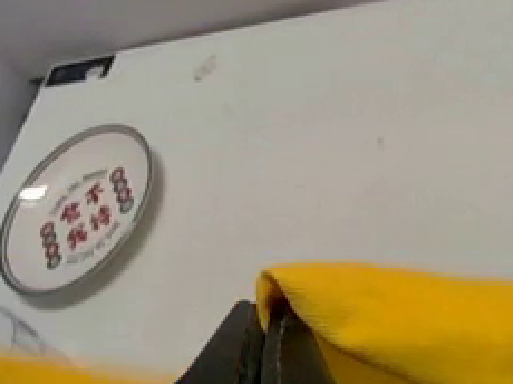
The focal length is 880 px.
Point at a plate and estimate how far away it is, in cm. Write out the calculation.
Pixel: (76, 208)
Edges: (15, 286), (139, 134)
Size in the image = √((139 − 15)² + (286 − 134)²) = 196 px
Actual size ≈ 20.1 cm
Distance = focal length × actual size / size in the image = 880 × 20.1 / 196 = 90.2 cm
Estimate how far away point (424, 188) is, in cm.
69.2
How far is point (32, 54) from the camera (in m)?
1.08
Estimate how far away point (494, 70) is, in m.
0.72
